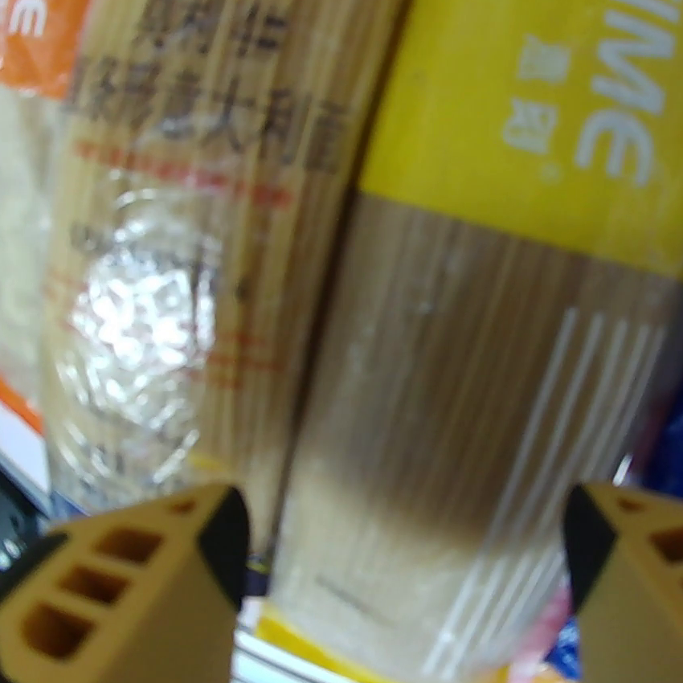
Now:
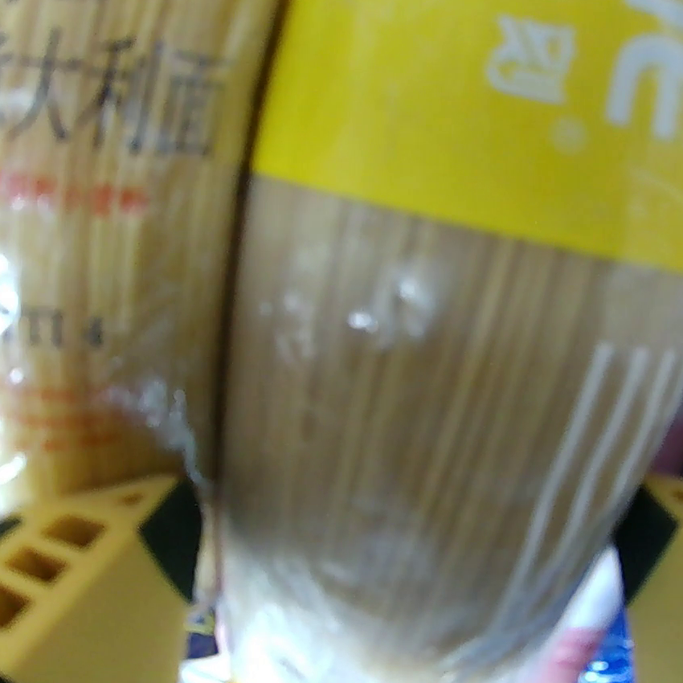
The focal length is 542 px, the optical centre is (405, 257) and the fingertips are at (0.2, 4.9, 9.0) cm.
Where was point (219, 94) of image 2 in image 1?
[345, 132]
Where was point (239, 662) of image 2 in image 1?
[280, 595]
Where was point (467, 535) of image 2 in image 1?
[480, 442]
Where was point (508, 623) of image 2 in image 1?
[498, 541]
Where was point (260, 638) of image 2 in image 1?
[305, 562]
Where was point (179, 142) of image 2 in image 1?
[317, 162]
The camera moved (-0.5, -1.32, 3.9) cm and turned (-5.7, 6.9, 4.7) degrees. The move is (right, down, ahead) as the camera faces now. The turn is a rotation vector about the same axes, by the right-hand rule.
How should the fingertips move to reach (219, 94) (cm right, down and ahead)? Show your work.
Same point in image 1: (345, 132)
Lens distortion: too large to triangulate
Depth ≈ 7.2 cm
Right of the camera ≈ -2.7 cm
Down from the camera ≈ -2.4 cm
Offset = (right, down, depth) - fingertips = (-2.7, -2.4, 7.2) - (0.2, 4.9, 9.0) = (-2.9, -7.3, -1.8) cm
Between the fingers? no
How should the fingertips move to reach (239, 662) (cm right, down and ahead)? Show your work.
Same point in image 1: (280, 595)
Lens distortion: too large to triangulate
Depth ≈ 10.1 cm
Right of the camera ≈ -4.3 cm
Down from the camera ≈ 10.4 cm
Offset = (right, down, depth) - fingertips = (-4.3, 10.4, 10.1) - (0.2, 4.9, 9.0) = (-4.5, 5.5, 1.1) cm
Between the fingers? no
